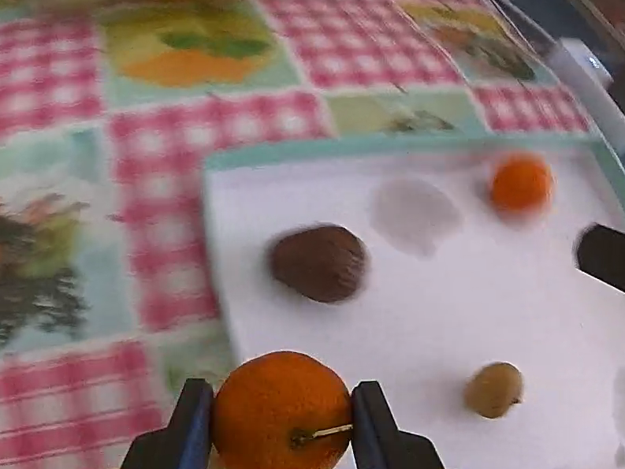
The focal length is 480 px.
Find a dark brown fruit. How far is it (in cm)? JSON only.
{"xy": [319, 264], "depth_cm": 20.6}
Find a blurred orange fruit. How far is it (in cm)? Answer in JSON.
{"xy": [522, 184], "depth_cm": 25.4}
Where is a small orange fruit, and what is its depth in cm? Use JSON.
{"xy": [277, 420], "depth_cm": 10.6}
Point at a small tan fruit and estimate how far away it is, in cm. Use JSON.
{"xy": [492, 390], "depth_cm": 20.0}
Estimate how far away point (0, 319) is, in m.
0.19
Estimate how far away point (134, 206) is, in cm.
23.1
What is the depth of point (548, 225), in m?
0.28
